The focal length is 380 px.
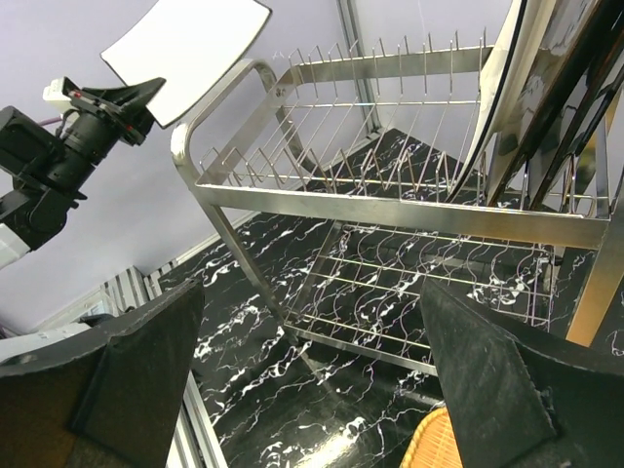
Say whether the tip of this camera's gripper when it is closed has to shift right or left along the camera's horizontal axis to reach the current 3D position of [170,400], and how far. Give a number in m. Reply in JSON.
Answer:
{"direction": "left", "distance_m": 0.042}

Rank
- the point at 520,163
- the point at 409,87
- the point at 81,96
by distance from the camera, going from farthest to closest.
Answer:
the point at 409,87 > the point at 81,96 > the point at 520,163

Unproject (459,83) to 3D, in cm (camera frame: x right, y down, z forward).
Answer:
(26.8, -28.9, 70.7)

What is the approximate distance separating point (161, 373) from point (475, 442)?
0.088 meters

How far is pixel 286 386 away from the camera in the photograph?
0.616 metres

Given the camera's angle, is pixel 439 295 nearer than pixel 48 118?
Yes

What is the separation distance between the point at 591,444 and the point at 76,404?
0.294 feet

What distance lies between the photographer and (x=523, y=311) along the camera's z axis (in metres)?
0.588

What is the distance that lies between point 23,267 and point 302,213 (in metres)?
0.754

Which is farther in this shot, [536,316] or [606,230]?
[536,316]

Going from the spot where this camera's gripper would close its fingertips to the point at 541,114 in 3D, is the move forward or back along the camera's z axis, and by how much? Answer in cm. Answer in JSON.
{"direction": "forward", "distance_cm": 7.9}

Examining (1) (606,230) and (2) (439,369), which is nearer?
(2) (439,369)

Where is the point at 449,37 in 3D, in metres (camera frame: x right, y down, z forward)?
(0.235, -0.351, 0.662)

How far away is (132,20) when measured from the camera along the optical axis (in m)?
0.674

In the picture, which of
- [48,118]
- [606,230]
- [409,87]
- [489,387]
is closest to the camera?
[489,387]

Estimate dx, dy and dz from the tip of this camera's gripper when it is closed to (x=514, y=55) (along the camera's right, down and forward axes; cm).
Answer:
(11.3, -12.2, 6.2)

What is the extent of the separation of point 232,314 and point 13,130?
0.452m

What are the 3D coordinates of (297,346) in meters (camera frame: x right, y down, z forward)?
(-0.031, 0.187, 0.658)

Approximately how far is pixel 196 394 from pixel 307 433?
0.707 ft

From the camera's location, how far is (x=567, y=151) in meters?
0.241

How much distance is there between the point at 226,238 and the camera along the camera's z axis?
0.476 meters

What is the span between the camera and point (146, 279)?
90.0cm

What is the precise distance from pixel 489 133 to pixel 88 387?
257 mm

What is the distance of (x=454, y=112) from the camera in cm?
76.9

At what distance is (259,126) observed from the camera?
48.7cm

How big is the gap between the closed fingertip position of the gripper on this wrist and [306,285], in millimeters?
593

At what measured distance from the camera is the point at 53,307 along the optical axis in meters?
0.883
